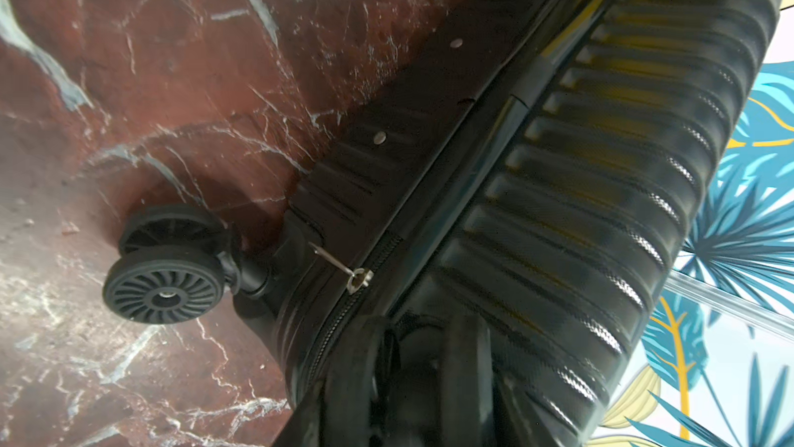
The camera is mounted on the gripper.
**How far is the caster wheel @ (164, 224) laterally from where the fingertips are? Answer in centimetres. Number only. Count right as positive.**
-13.7

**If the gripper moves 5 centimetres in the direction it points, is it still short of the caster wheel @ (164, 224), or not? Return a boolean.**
True

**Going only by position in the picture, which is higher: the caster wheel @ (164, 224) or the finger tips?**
The caster wheel @ (164, 224)

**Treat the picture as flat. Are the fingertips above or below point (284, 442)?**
Above

